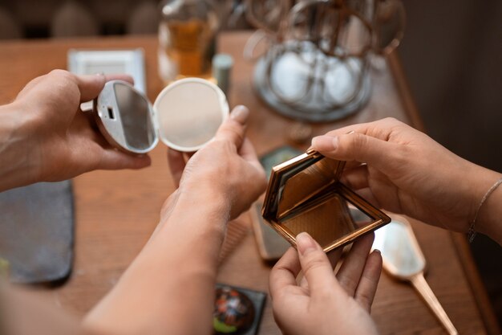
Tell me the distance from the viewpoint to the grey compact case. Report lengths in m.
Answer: 0.664
